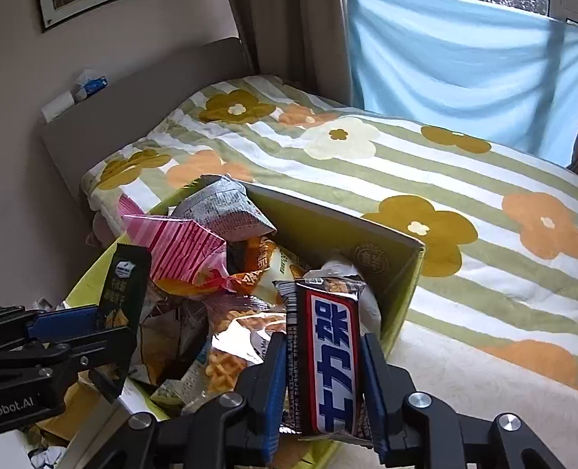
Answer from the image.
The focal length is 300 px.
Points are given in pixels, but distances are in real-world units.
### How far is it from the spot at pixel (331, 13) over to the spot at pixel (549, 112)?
Approx. 102.8 centimetres

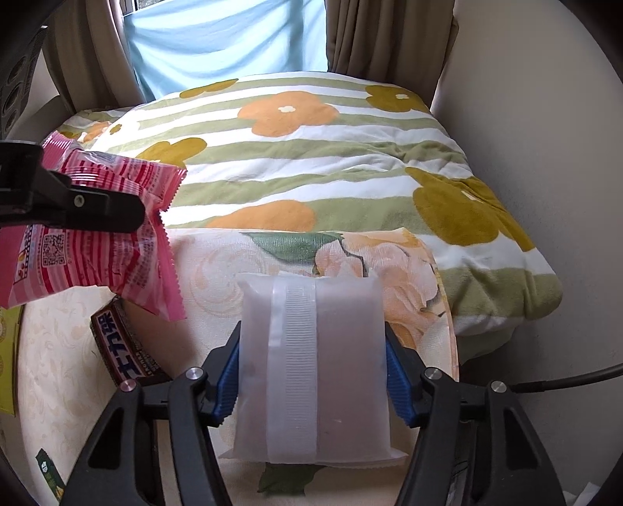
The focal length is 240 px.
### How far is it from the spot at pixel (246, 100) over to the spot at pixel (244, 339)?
Approx. 78.3 centimetres

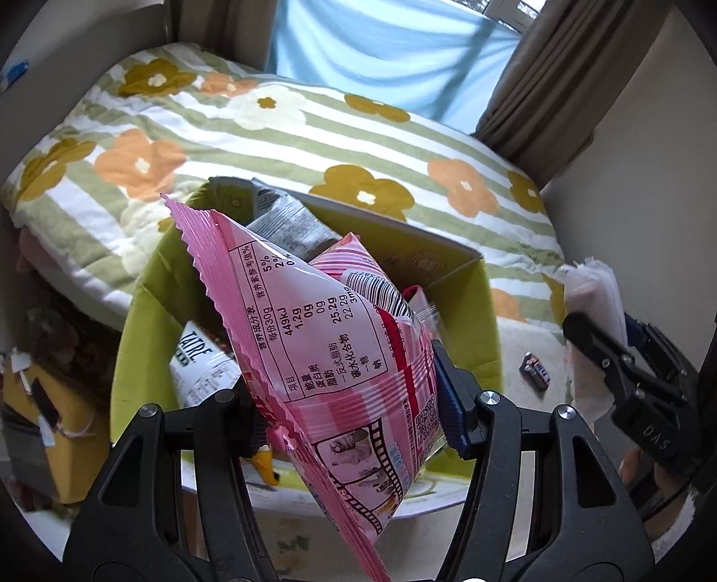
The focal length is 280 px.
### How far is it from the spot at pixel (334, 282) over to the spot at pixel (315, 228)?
Approx. 12.5 centimetres

